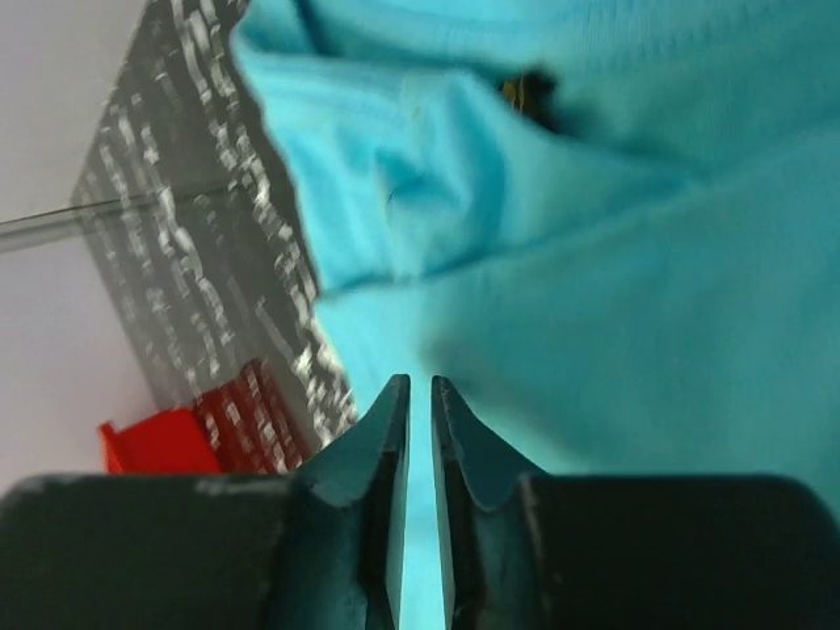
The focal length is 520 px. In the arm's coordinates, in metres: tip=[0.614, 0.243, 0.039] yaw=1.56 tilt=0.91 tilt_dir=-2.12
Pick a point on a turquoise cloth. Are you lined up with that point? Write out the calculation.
Turquoise cloth: pixel (620, 282)
Where the gripper would land if lowered vertically: (432, 380)
Offset right in the picture ≈ 0.047 m
Offset up in the picture ≈ 0.042 m
Picture right, in the arm's axes = (cos(yaw), sin(yaw)) = (cos(1.56), sin(1.56)) = (0.011, 1.000)
Picture up, in the arm's axes = (-sin(yaw), cos(yaw)) = (-1.000, 0.011)
Move = offset right · picture right + offset up · picture up = 0.047 · (0.011, 1.000) + 0.042 · (-1.000, 0.011) = (-0.041, 0.047) m
New position = tip + move = (0.614, 0.243) + (-0.041, 0.047) = (0.573, 0.290) m
Distance to move = √((-0.041)² + 0.047²) = 0.062 m
Lined up (within 0.02 m)? 0.062 ≥ 0.02, so no
